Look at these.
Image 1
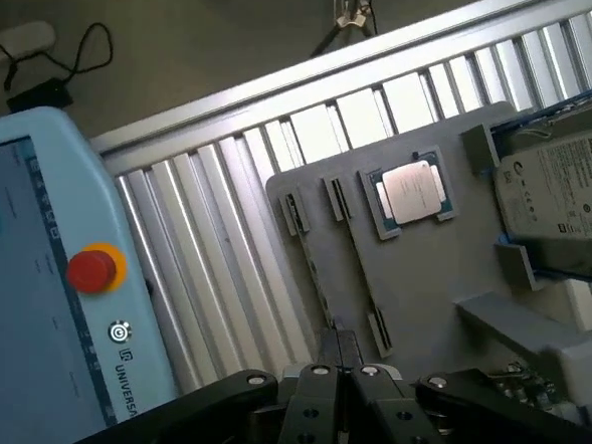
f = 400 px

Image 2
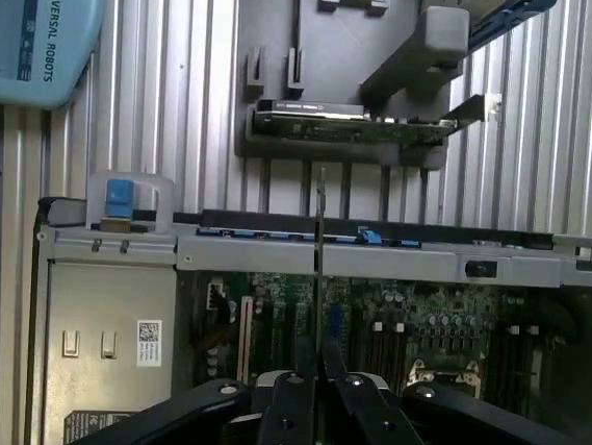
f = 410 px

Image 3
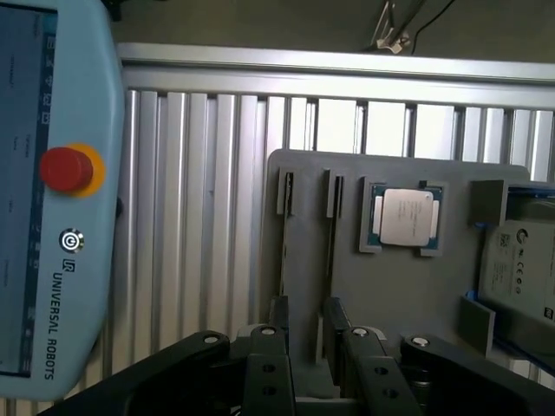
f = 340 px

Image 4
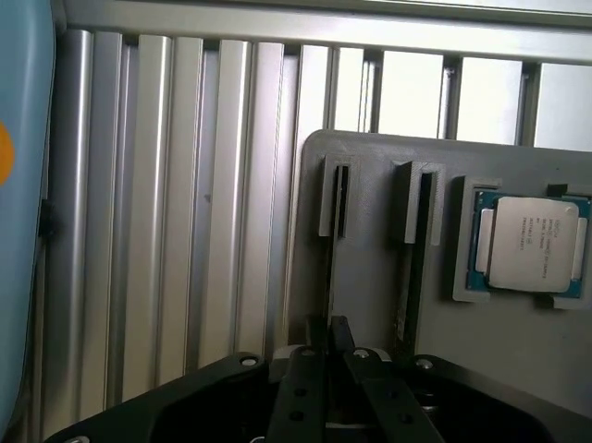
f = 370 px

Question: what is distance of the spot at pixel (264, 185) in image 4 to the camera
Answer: 18.2 centimeters

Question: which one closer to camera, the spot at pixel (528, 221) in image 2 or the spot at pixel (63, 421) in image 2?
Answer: the spot at pixel (63, 421) in image 2

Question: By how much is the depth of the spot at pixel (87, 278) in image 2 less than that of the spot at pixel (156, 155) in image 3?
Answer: 6.6 centimeters

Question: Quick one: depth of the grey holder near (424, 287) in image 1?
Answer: 31.8 centimeters

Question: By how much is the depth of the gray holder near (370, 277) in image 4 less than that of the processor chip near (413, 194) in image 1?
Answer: 12.5 centimeters

